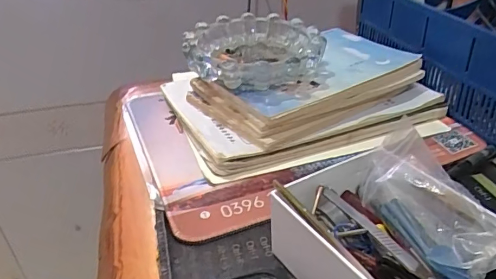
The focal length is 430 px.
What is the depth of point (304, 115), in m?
0.429
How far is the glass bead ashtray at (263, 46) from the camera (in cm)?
43.1
